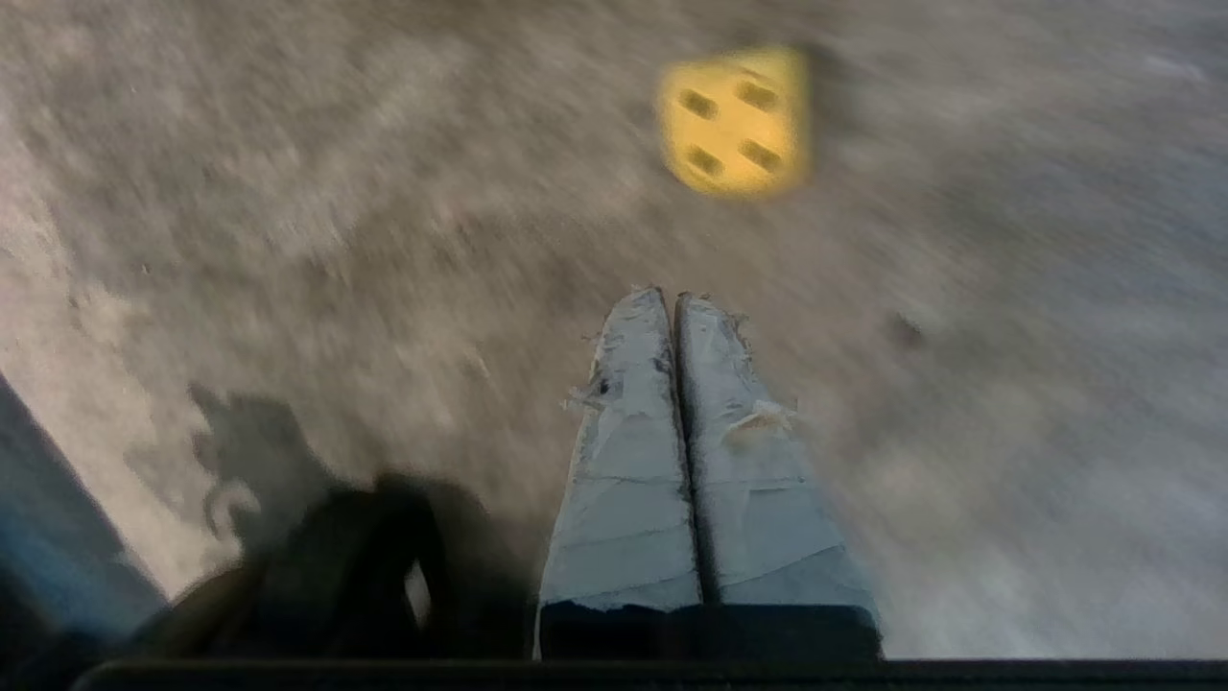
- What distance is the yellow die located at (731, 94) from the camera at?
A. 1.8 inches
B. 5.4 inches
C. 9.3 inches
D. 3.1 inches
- C
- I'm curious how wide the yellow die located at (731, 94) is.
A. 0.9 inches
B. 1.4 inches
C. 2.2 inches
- C
